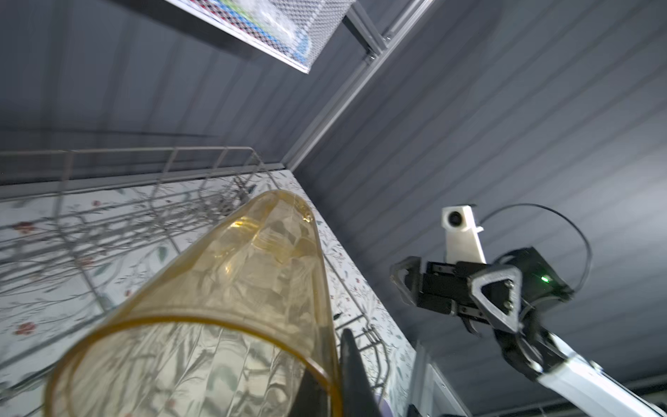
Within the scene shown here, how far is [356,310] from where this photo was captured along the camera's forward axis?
661mm

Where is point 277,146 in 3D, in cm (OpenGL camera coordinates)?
(-17.7, 18.2, -74.2)

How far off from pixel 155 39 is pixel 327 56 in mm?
355

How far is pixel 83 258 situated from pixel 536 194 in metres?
0.879

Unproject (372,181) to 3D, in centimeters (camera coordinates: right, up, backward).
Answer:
(12.3, 8.1, -75.2)

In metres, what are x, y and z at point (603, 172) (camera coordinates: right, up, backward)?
(0.587, 0.075, -0.515)

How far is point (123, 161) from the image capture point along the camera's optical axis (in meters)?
0.424

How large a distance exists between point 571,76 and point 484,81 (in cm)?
16.1

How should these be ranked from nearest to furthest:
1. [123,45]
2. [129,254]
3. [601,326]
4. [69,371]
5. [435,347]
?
[69,371]
[123,45]
[129,254]
[601,326]
[435,347]

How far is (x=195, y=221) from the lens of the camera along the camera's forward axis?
18.45 inches

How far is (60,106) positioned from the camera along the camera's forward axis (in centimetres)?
30.0

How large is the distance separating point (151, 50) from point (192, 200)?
10.22 inches

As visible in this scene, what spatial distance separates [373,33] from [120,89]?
1.723 ft

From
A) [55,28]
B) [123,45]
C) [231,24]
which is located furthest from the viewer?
[123,45]

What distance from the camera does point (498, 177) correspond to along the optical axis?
23.68 inches

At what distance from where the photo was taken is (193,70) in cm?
37.5

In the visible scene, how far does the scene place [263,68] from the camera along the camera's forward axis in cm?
46.5

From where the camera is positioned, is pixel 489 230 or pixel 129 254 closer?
pixel 129 254

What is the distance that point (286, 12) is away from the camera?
258 mm

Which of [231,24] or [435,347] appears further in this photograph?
[435,347]

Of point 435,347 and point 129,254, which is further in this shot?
point 435,347

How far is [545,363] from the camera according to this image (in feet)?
1.049

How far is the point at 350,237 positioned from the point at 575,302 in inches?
23.59
